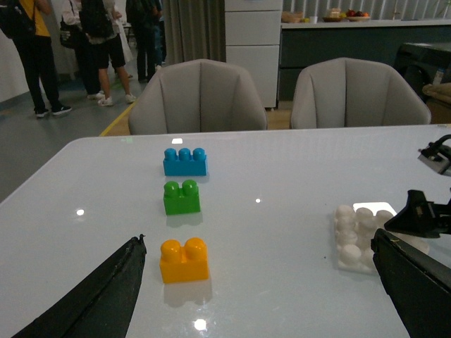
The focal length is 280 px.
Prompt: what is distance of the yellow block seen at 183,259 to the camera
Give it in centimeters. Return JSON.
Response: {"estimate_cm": 37.0}

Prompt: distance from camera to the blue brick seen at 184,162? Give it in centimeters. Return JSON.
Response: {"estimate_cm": 62.2}

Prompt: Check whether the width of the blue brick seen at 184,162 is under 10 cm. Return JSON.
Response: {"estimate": true}

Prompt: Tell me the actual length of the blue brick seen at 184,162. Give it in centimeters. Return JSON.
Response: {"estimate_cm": 9.8}

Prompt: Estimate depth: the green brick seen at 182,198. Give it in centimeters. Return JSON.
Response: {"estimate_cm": 50.3}

